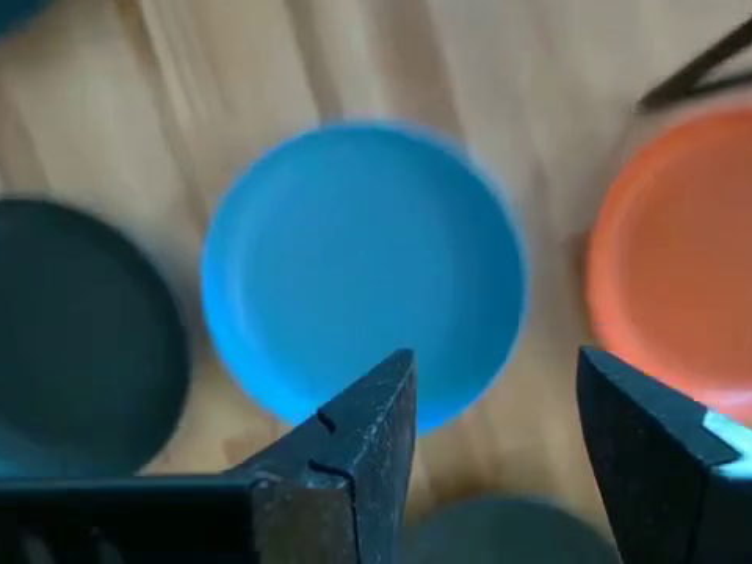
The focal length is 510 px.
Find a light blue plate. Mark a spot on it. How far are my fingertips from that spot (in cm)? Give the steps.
Where the fingertips would meet: at (502, 369), depth ≈ 10.9 cm
Light blue plate: at (365, 265), depth ≈ 33.6 cm
Forward = object depth − fingertip depth = 33.6 − 10.9 = 22.7 cm
Right of the fingertips ≈ -6.8 cm
Down from the fingertips ≈ -3.0 cm
Total distance = √(forward² + right² + down²) = √(22.7² + (-6.8)² + (-3.0)²) = 23.9 cm
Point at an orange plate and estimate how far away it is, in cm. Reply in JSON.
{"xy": [741, 260], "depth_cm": 33.7}
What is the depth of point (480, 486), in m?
0.36
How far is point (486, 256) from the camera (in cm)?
32.6
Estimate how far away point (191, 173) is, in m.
0.33
